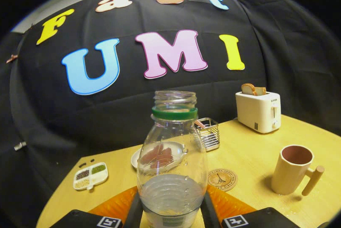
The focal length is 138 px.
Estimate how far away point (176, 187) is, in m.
0.090
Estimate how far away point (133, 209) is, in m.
0.091
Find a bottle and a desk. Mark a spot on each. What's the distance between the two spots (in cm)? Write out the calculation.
Bottle: pixel (172, 170), depth ≈ 8.9 cm
Desk: pixel (259, 149), depth ≈ 39.2 cm
Gap across the image ≈ 28.9 cm
Depth gap = 39.2 − 8.9 = 30.3 cm
Straight-line distance = √(gap across the image² + depth gap²) = √(28.9² + 30.3²) = 41.9 cm
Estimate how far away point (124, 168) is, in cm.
46.0
